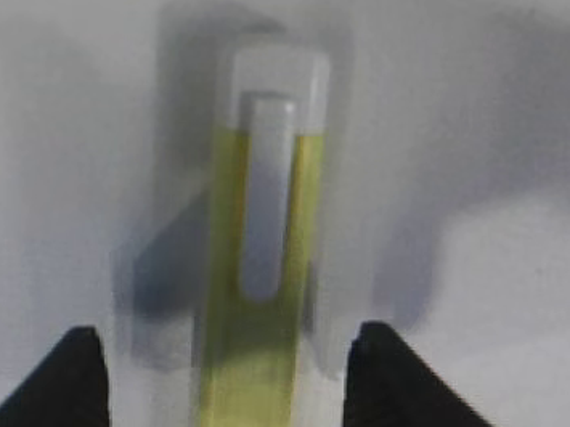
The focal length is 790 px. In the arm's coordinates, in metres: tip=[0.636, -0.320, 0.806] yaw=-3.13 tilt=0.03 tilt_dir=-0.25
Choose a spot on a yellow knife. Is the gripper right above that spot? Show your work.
Yellow knife: pixel (251, 376)
Going straight down, the gripper lands at: (221, 345)
Error right in the picture ≈ 0.004 m
Error up in the picture ≈ -0.006 m
Picture right, in the arm's axes = (cos(yaw), sin(yaw)) = (cos(-3.13), sin(-3.13)) = (-1.000, -0.012)
Picture up, in the arm's axes = (-sin(yaw), cos(yaw)) = (0.012, -1.000)
Move = error right × picture right + error up × picture up = 0.004 × (-1.000, -0.012) + (-0.006) × (0.012, -1.000) = (-0.004, 0.006) m
New position = tip + move = (0.636, -0.320) + (-0.004, 0.006) = (0.632, -0.314) m
Distance to move = √((-0.004)² + 0.006²) = 0.007 m
Lined up (within 0.02 m)? 0.007 < 0.02, so yes
